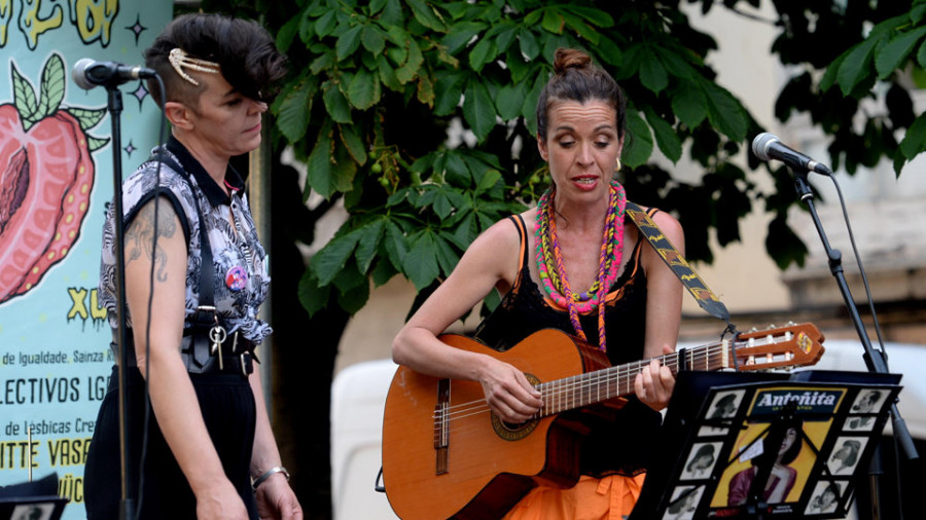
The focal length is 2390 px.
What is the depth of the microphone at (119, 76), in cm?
542.6
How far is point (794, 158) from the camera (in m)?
7.01
